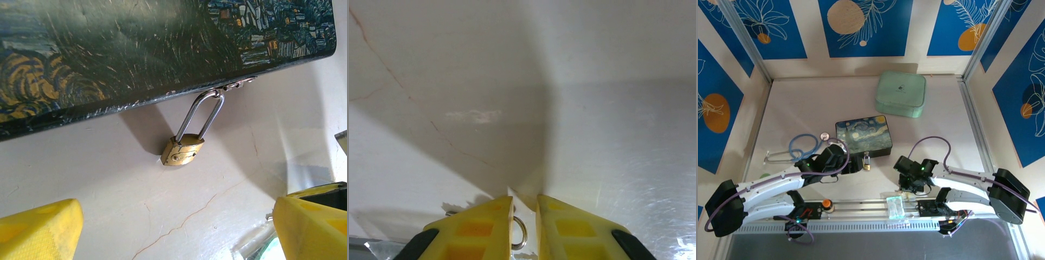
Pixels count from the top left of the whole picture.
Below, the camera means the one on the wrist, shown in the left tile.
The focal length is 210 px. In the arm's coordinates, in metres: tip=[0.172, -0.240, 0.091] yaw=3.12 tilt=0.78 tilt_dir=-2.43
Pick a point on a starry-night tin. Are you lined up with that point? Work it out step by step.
Starry-night tin: at (135, 48)
Spot straight below the gripper: (115, 181)
Gap right in the picture ≈ -0.023 m, ignoring height (the point only appears right of the landing spot because of the viewpoint)
Gap up in the picture ≈ 0.063 m
Picture right, in the arm's axes = (cos(yaw), sin(yaw)) = (cos(3.12), sin(3.12)) = (-1.000, 0.022)
Picture up, in the arm's axes = (-sin(yaw), cos(yaw)) = (-0.022, -1.000)
Move = gap right * picture right + gap up * picture up = -0.023 * (-1.000, 0.022) + 0.063 * (-0.022, -1.000) = (0.022, -0.064) m
Goal = tip + move = (0.172, -0.240) + (0.022, -0.064) = (0.194, -0.304) m
Distance to move = sqrt(0.022^2 + (-0.064)^2) = 0.068 m
Lined up (within 0.02 m)? 0.068 >= 0.02, so no
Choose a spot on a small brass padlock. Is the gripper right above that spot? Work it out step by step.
Small brass padlock: at (182, 150)
Spot straight below the gripper: (115, 181)
Gap right in the picture ≈ 0.045 m
Gap up in the picture ≈ 0.021 m
Picture right, in the arm's axes = (cos(yaw), sin(yaw)) = (cos(3.12), sin(3.12)) = (-1.000, 0.022)
Picture up, in the arm's axes = (-sin(yaw), cos(yaw)) = (-0.022, -1.000)
Move = gap right * picture right + gap up * picture up = 0.045 * (-1.000, 0.022) + 0.021 * (-0.022, -1.000) = (-0.045, -0.020) m
Goal = tip + move = (0.172, -0.240) + (-0.045, -0.020) = (0.127, -0.260) m
Distance to move = sqrt((-0.045)^2 + (-0.020)^2) = 0.049 m
Lined up (within 0.02 m)? 0.049 >= 0.02, so no
